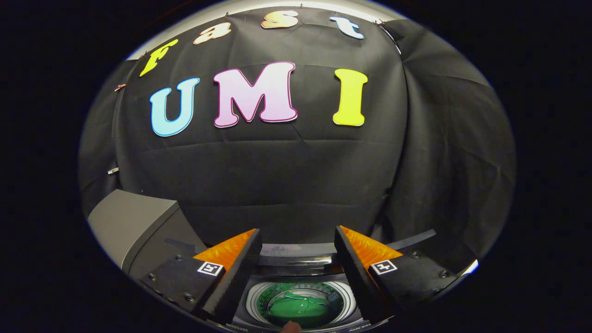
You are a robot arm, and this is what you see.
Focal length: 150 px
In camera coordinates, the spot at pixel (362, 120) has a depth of 59.1cm.
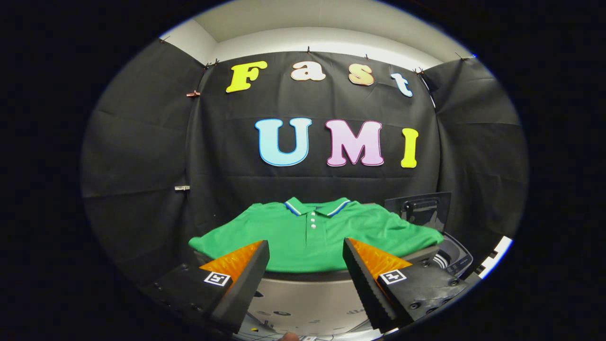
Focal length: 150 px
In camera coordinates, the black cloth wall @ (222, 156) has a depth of 86.1cm.
